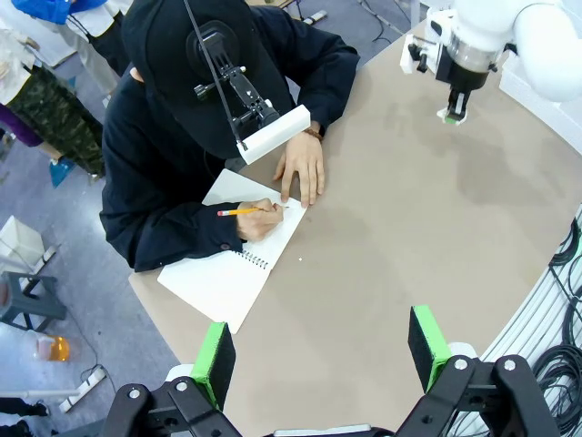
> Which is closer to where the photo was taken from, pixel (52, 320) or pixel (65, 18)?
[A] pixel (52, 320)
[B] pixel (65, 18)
[B] pixel (65, 18)
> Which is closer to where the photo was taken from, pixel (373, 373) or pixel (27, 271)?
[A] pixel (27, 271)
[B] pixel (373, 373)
[B] pixel (373, 373)
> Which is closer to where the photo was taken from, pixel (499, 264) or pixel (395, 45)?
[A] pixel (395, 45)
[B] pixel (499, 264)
[B] pixel (499, 264)
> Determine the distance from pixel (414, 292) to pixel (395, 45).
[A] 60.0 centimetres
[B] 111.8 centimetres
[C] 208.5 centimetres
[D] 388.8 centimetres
[A] 60.0 centimetres
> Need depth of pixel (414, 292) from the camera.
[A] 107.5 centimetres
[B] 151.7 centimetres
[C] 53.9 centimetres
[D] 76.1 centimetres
[C] 53.9 centimetres
